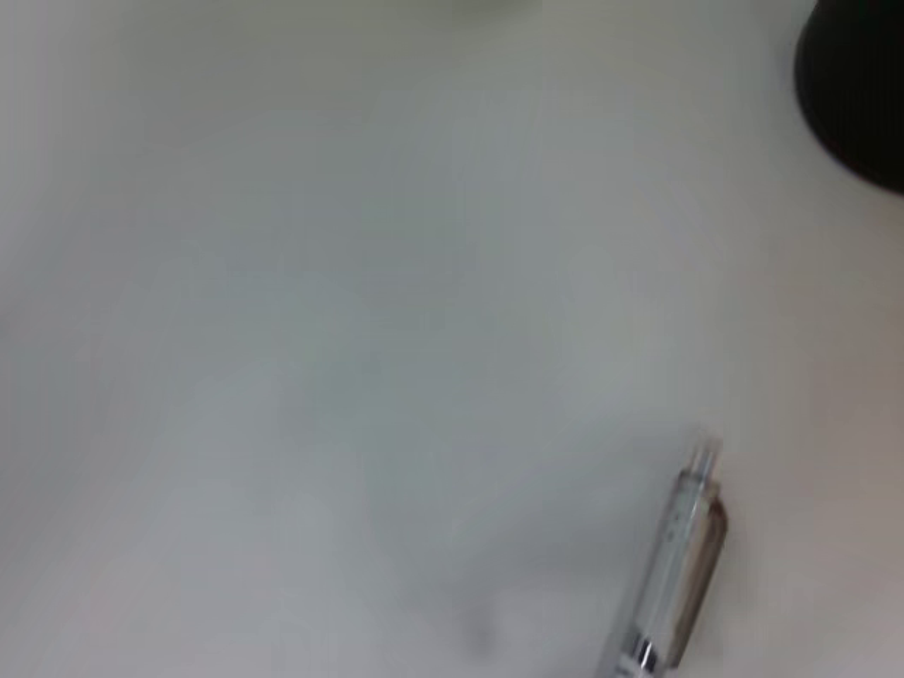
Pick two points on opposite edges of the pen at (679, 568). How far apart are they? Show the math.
Actual size ≈ 1.7 cm
Endpoints: (648, 556), (711, 580)
Size in pixels = √((711 − 648)² + (580 − 556)²) = 67 px
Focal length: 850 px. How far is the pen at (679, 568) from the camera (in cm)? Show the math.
Distance = focal length × actual size / size in pixels = 850 × 1.7 / 67 = 21.6 cm
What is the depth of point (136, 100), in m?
0.28
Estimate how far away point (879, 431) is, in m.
0.24
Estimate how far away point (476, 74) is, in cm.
27.0
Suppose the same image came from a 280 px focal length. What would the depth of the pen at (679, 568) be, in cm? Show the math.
Distance = focal length × actual size / size in pixels = 280 × 1.7 / 67 = 7.1 cm
